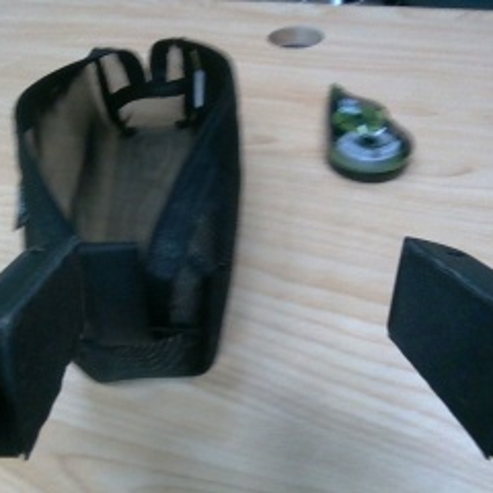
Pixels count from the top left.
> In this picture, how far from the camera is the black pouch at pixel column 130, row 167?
Roughly 0.29 meters
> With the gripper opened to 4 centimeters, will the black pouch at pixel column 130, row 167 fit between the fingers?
Nope
